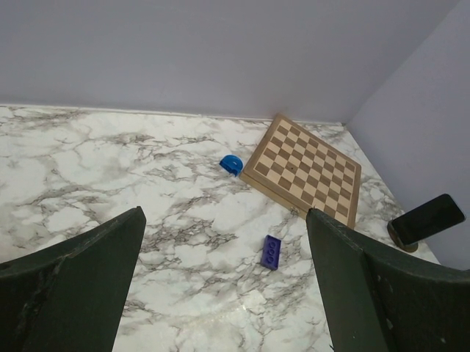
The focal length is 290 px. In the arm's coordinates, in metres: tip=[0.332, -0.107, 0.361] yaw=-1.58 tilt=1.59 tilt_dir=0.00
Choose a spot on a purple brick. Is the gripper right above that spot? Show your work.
Purple brick: at (272, 249)
Spot straight below the gripper: (134, 346)
Gap right in the image ≈ 0.216 m
Gap up in the image ≈ 0.180 m
Image right, in the arm's axes = (cos(yaw), sin(yaw)) = (cos(-1.58), sin(-1.58)) = (-0.009, -1.000)
Image up, in the arm's axes = (-sin(yaw), cos(yaw)) = (1.000, -0.009)
Move = gap right × image right + gap up × image up = 0.216 × (-0.009, -1.000) + 0.180 × (1.000, -0.009) = (0.178, -0.218) m
Goal = tip + move = (0.332, -0.107) + (0.178, -0.218) = (0.510, -0.325) m
Length of the move = √(0.178² + (-0.218)²) = 0.281 m
Lined up (within 0.02 m)? 0.281 ≥ 0.02, so no
